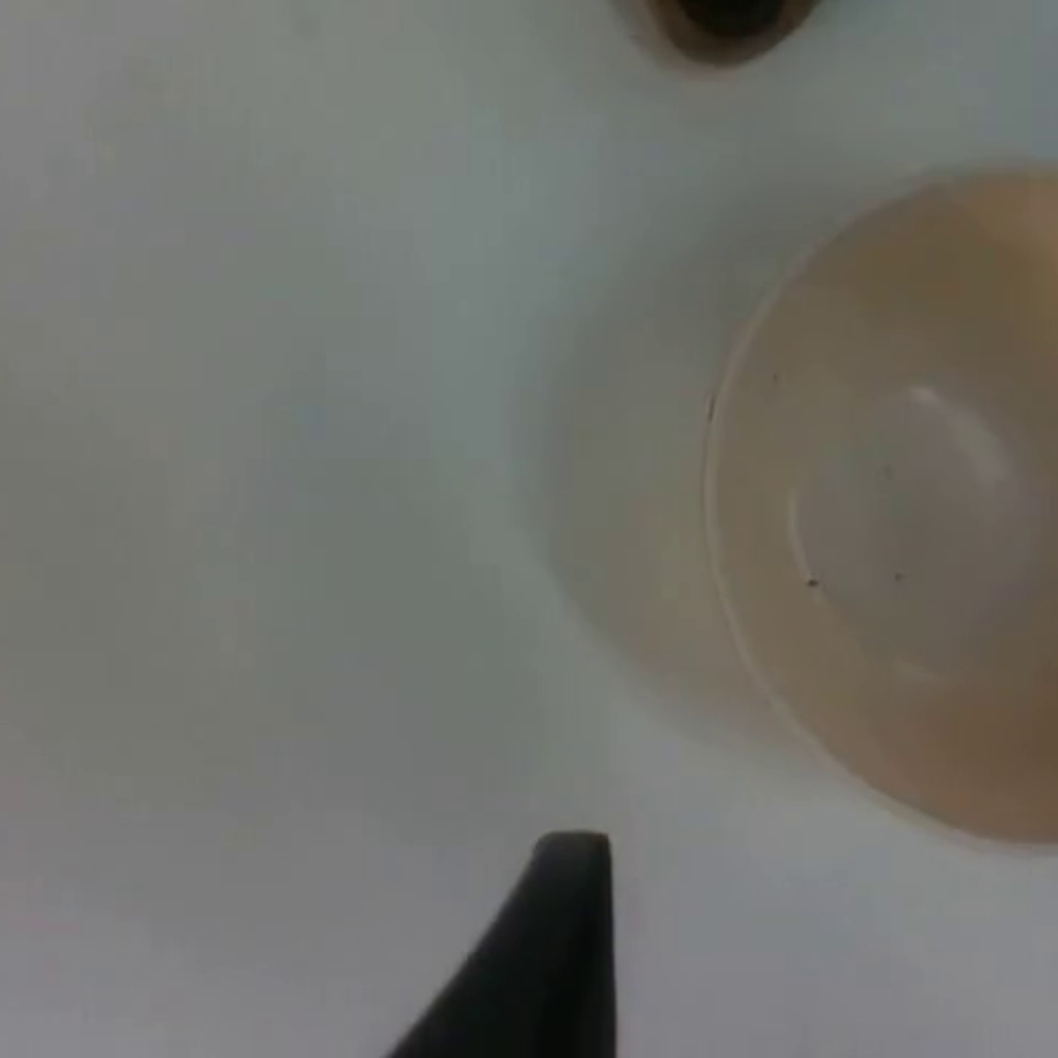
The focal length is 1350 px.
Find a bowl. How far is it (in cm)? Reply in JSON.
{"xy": [1028, 483], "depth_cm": 34.8}
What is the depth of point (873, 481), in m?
0.342
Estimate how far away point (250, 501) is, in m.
0.314
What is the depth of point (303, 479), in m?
0.316
